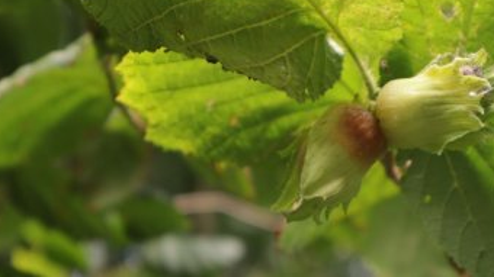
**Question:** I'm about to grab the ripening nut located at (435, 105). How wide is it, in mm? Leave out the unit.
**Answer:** 18

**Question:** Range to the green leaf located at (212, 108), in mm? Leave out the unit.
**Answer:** 398

